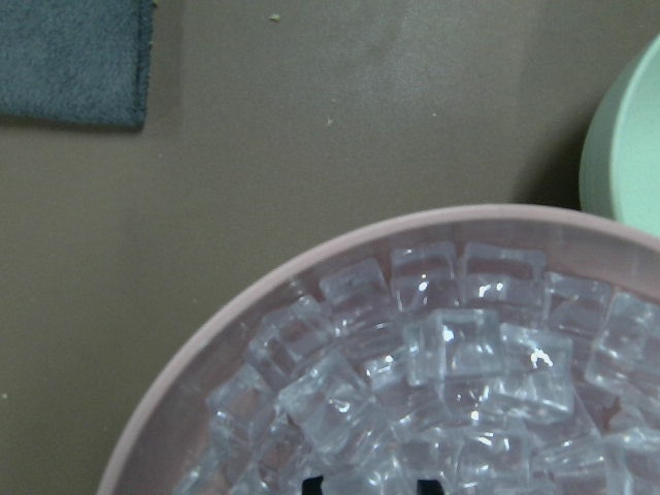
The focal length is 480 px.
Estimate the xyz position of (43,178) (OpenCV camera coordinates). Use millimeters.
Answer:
(-122, -28, 201)

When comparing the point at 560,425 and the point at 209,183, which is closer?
the point at 560,425

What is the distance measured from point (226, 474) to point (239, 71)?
15.7 cm

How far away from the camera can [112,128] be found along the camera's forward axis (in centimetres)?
20.2

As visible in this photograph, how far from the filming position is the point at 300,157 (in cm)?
20.7

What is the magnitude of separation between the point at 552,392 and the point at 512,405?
0.042 ft

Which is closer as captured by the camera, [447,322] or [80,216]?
[447,322]

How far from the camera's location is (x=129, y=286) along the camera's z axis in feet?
0.672

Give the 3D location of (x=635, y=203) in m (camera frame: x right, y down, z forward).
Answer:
(0.134, -0.019, 0.210)

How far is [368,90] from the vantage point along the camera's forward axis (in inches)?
8.19

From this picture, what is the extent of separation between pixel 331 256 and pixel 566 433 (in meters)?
0.100

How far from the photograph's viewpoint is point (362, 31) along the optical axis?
0.207m

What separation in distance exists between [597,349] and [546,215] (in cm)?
5.8

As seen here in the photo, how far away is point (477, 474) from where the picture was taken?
0.153 metres

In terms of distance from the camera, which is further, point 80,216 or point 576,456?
point 80,216

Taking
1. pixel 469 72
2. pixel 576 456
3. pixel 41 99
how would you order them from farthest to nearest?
pixel 469 72
pixel 41 99
pixel 576 456

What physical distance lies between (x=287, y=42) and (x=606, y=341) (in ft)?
0.548

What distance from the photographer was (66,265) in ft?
0.667

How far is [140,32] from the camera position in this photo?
195 mm

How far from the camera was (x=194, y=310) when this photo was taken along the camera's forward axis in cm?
20.7

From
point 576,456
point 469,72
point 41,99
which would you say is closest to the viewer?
point 576,456

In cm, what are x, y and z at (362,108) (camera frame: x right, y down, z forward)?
(1.4, -6.0, 20.8)

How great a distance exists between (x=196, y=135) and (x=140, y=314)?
0.264 ft
